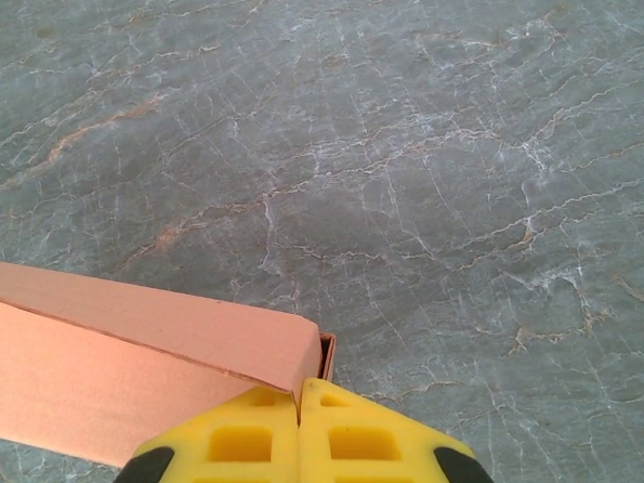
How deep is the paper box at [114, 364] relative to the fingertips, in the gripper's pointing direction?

1.3 cm.

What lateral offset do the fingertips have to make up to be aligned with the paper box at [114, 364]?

4.8 cm left.

